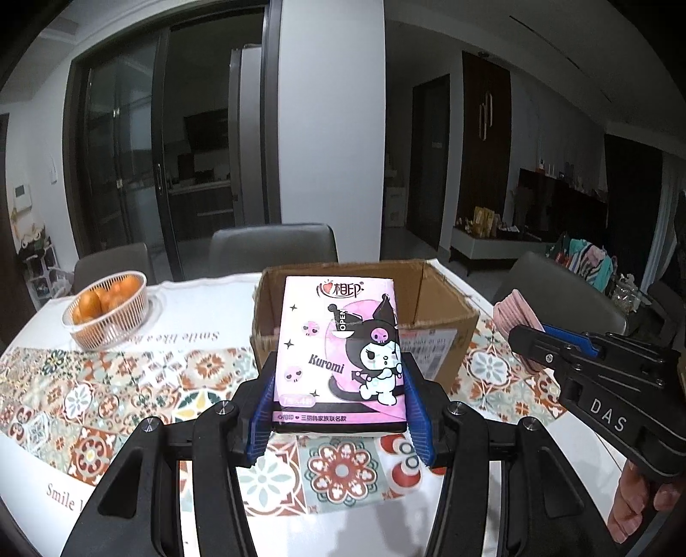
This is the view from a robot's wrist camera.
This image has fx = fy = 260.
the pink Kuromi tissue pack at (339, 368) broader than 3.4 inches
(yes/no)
no
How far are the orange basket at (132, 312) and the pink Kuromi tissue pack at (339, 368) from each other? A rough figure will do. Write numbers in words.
twenty-one inches
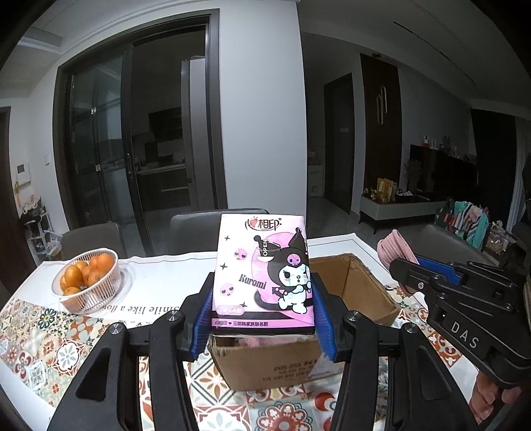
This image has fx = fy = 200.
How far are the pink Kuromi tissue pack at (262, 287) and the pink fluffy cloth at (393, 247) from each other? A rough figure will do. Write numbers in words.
five inches
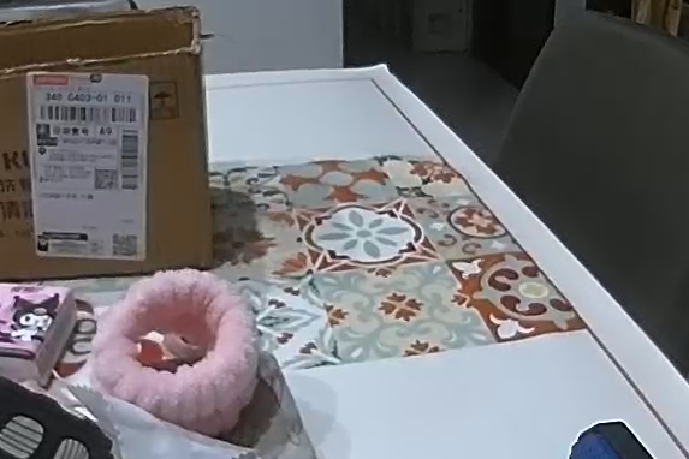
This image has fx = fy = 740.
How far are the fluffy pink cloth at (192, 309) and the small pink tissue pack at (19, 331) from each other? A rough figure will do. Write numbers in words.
five inches
